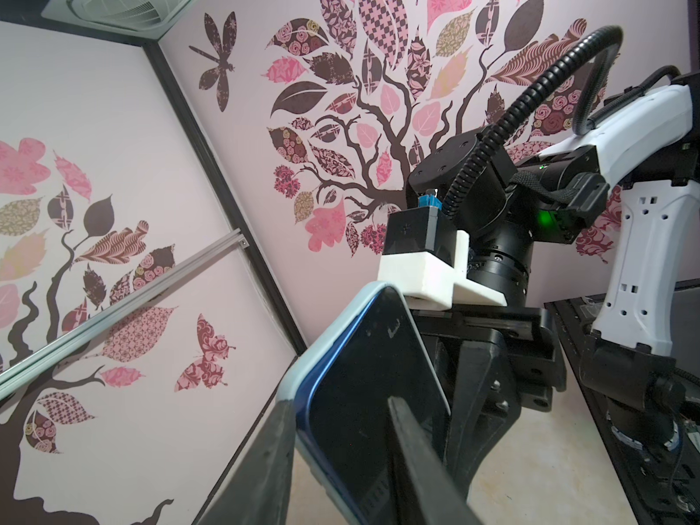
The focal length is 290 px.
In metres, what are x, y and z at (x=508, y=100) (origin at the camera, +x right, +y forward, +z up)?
(0.311, 0.579, 0.299)

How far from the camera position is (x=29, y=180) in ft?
1.60

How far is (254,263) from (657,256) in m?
0.88

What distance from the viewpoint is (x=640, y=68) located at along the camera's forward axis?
19.92 inches

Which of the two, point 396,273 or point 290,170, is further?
point 290,170

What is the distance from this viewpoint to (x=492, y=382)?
0.18m

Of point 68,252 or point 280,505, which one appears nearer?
point 280,505

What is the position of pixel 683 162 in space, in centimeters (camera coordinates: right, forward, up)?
(37.7, 34.3, 10.6)

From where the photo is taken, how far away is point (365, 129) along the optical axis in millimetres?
682

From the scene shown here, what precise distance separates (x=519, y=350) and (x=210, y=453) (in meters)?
0.76

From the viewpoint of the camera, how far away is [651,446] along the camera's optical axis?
15.87 inches

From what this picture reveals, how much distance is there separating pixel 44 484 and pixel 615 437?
33.97 inches

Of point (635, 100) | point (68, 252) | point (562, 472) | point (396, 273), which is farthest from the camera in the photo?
point (68, 252)

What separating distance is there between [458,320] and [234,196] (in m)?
0.83

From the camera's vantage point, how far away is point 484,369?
0.566 ft

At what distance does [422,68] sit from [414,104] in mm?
65

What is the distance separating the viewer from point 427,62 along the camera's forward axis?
59.1cm

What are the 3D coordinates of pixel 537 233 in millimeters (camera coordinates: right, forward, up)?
(162, 261, 24)

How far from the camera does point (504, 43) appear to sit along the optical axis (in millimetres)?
544

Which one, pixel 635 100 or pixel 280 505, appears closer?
pixel 280 505

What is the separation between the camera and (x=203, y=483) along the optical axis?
66.5 cm

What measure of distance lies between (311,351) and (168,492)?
73.8 centimetres

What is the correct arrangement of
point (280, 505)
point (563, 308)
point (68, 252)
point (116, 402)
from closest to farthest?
point (280, 505) < point (68, 252) < point (116, 402) < point (563, 308)
